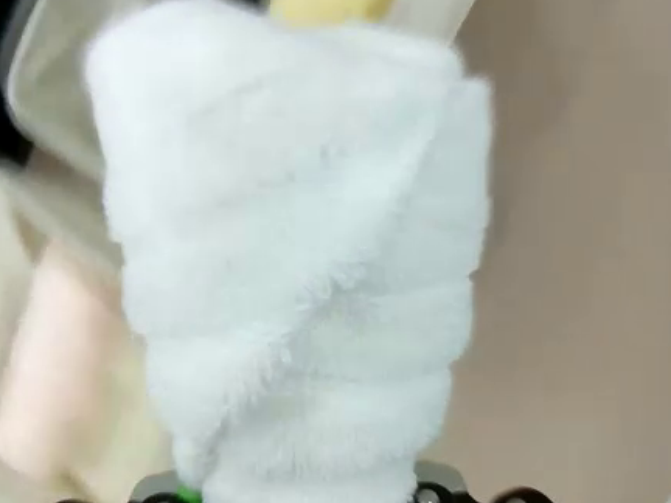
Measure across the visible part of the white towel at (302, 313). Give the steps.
True span ~ 6.3 cm
Edge pixels: (126, 313), (472, 313)
Apparent span = 472 - 126 = 346 px
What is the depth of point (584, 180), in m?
0.324
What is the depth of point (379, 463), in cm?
9.9
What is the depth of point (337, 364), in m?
0.093
